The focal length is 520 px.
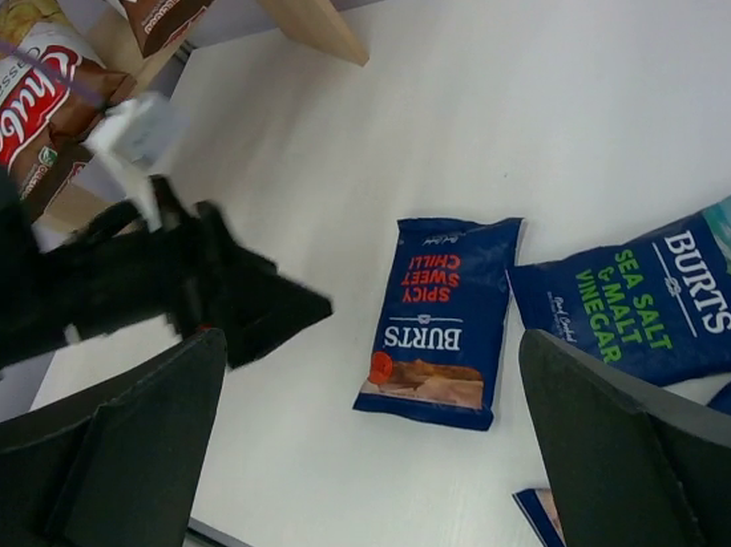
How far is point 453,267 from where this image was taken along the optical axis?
0.474 meters

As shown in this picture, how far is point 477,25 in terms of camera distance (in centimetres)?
62.3

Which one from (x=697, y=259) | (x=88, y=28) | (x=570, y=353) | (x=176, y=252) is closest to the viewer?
(x=570, y=353)

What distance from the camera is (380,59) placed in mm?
687

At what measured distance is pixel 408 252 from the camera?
518 millimetres

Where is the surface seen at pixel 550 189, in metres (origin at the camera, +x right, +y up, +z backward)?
(0.175, 0.080, -0.487)

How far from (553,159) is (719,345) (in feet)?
0.747

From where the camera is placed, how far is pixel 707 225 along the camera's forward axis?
0.384 metres

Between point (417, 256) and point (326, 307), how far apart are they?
0.170 m

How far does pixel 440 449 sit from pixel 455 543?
0.073 meters

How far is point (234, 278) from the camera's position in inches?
12.12

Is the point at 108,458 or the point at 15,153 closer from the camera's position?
the point at 108,458

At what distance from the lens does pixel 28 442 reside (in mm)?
72

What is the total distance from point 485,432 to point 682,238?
0.216 meters

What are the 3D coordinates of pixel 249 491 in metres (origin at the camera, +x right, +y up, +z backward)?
(-0.117, -0.221, -0.527)

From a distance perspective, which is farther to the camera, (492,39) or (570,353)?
(492,39)

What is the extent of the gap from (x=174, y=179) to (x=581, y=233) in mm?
621

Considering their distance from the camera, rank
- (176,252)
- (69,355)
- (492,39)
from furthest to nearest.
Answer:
1. (69,355)
2. (492,39)
3. (176,252)

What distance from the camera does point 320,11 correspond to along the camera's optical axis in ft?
2.059

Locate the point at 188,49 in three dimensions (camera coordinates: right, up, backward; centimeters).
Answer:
(-33.0, 41.7, -96.8)

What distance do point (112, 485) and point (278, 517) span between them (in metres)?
0.458

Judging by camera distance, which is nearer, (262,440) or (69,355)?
(262,440)

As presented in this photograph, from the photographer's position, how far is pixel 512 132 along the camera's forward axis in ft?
1.757
